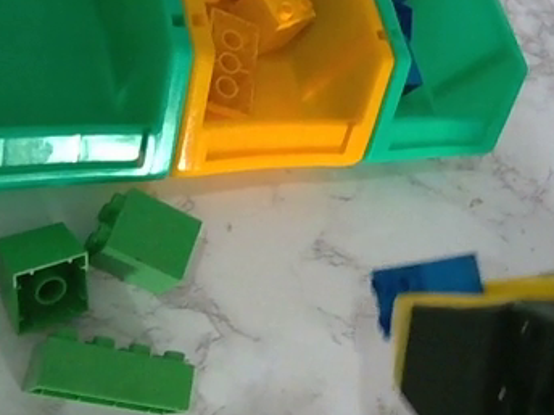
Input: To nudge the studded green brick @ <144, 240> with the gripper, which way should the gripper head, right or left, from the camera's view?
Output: Left
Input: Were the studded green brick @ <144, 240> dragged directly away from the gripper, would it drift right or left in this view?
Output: Left
